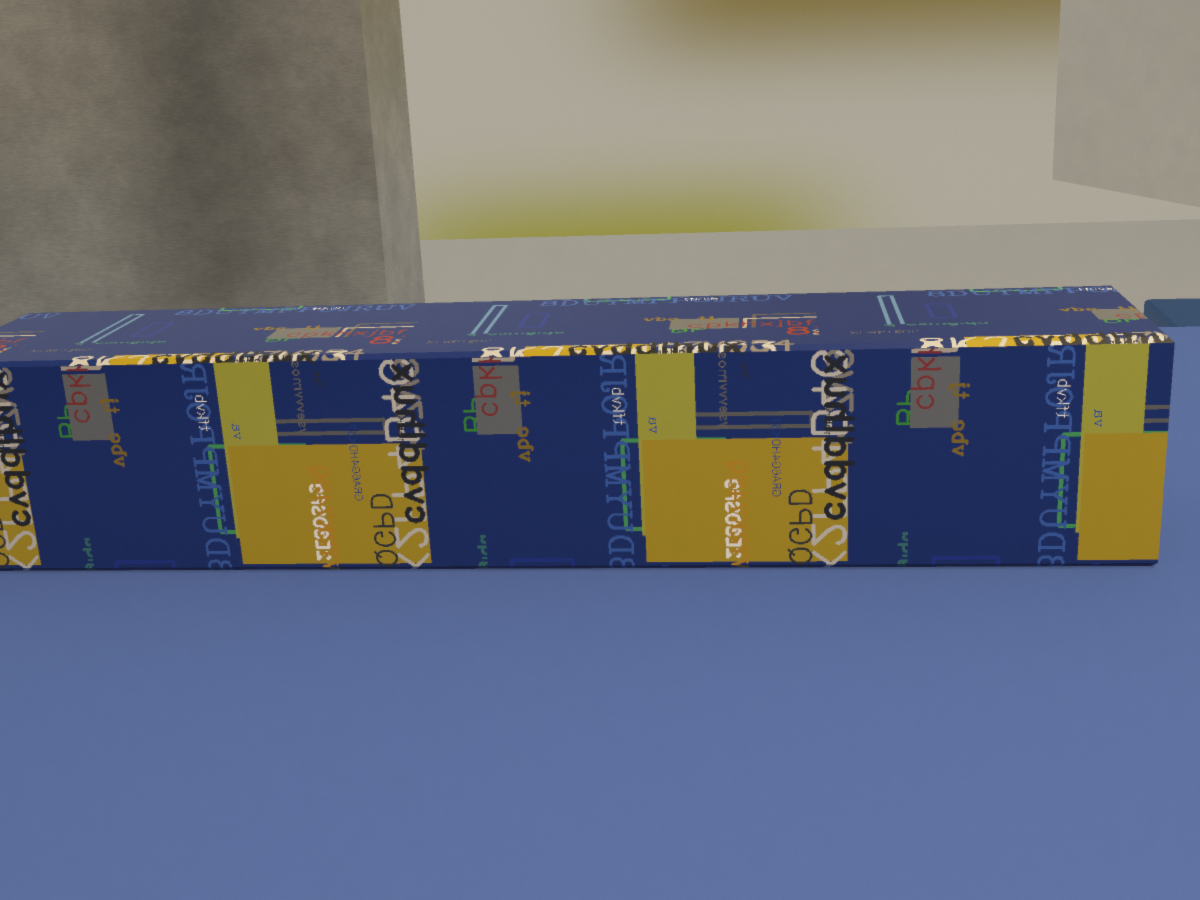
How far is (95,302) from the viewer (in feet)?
6.735

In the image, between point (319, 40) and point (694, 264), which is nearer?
point (319, 40)

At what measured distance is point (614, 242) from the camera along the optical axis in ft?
13.981

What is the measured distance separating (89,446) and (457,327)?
2.50 inches

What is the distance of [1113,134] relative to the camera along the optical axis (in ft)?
15.401

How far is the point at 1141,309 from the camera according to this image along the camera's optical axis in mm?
3146

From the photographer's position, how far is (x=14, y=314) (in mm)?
2074

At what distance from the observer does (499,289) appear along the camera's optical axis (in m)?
3.686

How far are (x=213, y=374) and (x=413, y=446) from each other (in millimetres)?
34

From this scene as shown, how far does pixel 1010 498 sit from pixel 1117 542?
0.060ft

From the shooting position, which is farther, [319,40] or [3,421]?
[319,40]

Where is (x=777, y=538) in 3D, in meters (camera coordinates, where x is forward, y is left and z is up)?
(0.232, -0.028, -0.014)

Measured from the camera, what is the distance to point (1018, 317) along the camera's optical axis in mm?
232

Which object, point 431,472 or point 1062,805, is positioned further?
point 431,472

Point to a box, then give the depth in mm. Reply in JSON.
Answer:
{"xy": [589, 433], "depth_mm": 230}

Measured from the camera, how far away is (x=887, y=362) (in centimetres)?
22.1

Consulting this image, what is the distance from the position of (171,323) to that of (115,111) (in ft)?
6.075

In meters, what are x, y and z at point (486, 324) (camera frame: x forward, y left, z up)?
(0.246, 0.019, 0.021)
